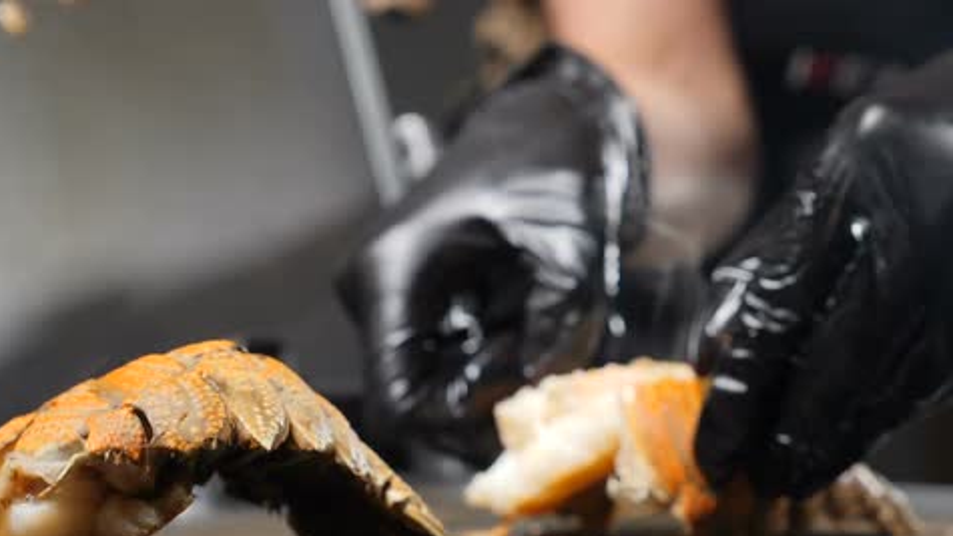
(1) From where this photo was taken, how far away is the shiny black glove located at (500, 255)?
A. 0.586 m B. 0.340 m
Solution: A
